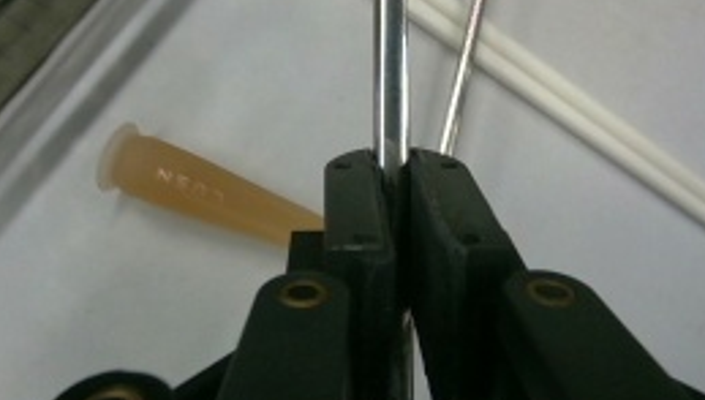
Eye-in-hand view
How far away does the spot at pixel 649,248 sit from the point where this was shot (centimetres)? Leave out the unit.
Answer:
17.4
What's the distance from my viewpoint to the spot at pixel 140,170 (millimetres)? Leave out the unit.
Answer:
162
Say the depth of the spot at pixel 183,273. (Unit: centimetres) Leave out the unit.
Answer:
17.2
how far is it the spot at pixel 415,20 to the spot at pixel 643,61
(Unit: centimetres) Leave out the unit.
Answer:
7.3
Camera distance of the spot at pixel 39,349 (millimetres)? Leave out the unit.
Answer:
168
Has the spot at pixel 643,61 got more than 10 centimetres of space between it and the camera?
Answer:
yes
